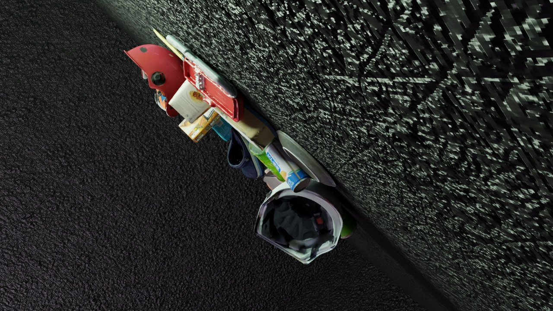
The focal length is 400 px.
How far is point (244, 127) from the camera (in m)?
0.91
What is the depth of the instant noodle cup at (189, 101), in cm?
104.0
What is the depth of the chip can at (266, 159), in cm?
112.4
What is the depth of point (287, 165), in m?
0.94
